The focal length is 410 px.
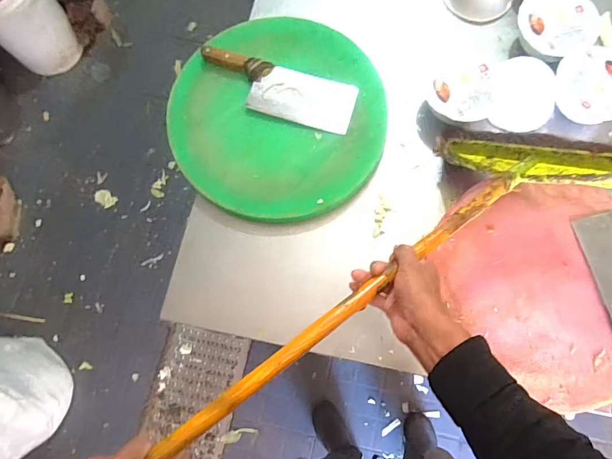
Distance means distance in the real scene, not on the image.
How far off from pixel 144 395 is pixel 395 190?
4.028 ft

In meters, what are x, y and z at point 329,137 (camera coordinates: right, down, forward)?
(0.048, -0.172, 0.780)

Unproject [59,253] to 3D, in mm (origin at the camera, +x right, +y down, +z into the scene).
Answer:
(-947, 99, 1653)

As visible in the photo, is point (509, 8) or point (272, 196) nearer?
point (272, 196)

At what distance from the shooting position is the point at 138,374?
58.63 inches

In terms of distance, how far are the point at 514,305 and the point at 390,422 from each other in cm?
92.3

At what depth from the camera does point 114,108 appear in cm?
180.4

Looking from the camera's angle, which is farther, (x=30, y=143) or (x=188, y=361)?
(x=30, y=143)

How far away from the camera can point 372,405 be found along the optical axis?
4.589 feet

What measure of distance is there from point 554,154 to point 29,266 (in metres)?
1.797

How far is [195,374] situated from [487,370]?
51.12 inches

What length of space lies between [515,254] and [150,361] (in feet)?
4.319

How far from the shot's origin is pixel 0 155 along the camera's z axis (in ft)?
5.585

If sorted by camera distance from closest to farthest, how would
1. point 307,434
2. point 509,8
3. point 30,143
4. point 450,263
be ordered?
point 450,263
point 509,8
point 307,434
point 30,143

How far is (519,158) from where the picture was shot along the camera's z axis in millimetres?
615

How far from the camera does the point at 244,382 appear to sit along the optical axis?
0.445 meters

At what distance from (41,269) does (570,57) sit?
70.53 inches

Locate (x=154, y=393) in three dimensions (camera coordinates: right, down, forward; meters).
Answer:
(-0.538, 0.591, 1.471)

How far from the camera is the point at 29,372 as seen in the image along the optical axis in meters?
1.402

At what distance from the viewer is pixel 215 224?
77.8 cm

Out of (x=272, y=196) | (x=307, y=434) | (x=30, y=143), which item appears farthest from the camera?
(x=30, y=143)

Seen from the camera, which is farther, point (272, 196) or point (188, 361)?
point (188, 361)

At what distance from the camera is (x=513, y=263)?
2.237 feet
